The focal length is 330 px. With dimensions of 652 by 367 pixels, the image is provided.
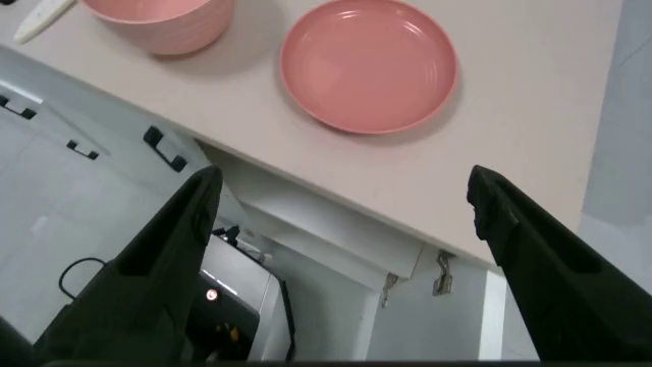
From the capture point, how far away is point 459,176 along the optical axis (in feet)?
0.929

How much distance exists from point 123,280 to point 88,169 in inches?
53.25

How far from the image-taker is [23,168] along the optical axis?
3.898ft

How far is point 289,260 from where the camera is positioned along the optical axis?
3.322 feet

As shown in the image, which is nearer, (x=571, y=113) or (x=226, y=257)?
(x=571, y=113)

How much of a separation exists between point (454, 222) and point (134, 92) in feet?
1.074

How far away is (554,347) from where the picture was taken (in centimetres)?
7.7

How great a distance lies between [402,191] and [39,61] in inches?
15.93

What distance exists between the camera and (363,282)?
861 mm

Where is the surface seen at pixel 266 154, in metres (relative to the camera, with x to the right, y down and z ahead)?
(-0.051, -0.026, 0.300)

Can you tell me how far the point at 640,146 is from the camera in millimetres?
780

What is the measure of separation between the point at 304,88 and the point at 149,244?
26.8cm

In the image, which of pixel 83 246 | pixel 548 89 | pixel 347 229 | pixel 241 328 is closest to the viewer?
pixel 548 89

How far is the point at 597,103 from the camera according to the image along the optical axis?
0.306m

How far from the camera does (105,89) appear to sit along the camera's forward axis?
1.103ft

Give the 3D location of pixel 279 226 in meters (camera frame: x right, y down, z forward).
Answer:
(-0.118, 0.118, 0.909)

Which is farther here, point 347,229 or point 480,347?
point 347,229

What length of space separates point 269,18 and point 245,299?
66.9 cm

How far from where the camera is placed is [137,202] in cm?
111.7

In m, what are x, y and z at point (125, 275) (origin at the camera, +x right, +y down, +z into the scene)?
(-0.045, 0.021, 0.075)

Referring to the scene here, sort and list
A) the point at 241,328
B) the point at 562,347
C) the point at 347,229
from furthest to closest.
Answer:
1. the point at 241,328
2. the point at 347,229
3. the point at 562,347

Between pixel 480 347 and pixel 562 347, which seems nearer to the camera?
pixel 562 347

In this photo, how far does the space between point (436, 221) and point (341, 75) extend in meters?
0.170
